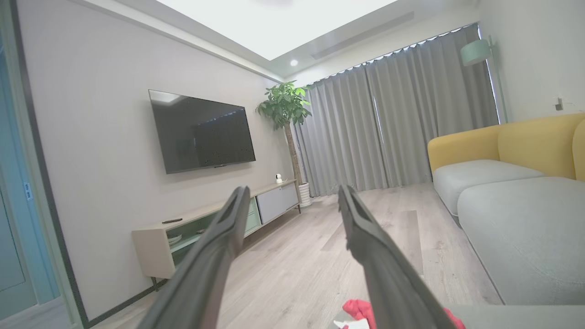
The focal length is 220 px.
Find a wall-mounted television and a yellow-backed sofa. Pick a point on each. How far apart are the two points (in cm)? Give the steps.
Wall-mounted television: pixel (201, 132), depth ≈ 222.4 cm
Yellow-backed sofa: pixel (526, 145), depth ≈ 163.8 cm
Offset across the image ≈ 271.6 cm
Depth offset = 222.4 - 163.8 = 58.6 cm
Straight-line distance = √(offset across the image² + depth offset²) = √(271.6² + 58.6²) = 277.8 cm
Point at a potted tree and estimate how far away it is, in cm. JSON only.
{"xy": [284, 105], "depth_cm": 325.8}
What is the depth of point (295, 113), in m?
3.33
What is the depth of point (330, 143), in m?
3.99
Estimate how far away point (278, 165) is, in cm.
349.1
